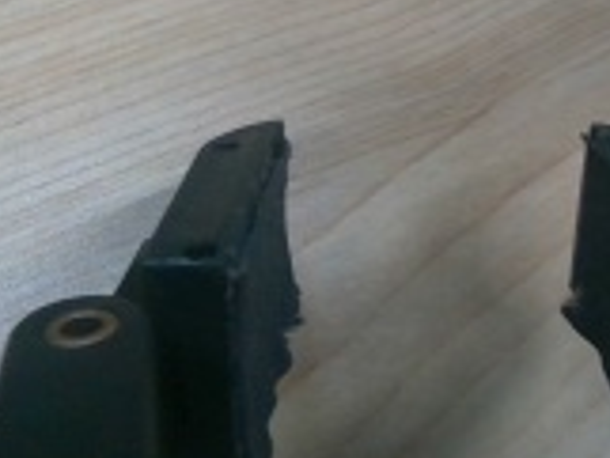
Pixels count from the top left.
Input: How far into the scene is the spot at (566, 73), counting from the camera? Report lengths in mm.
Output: Depth: 133 millimeters.
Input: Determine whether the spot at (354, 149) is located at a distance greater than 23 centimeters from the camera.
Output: no
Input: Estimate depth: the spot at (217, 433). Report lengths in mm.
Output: Approximately 78 millimeters.
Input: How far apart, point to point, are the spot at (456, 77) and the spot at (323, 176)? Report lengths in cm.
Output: 2.9 centimeters or so.
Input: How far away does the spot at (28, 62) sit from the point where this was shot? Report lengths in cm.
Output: Maybe 13.2 centimeters.
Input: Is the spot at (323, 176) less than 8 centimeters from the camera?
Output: no
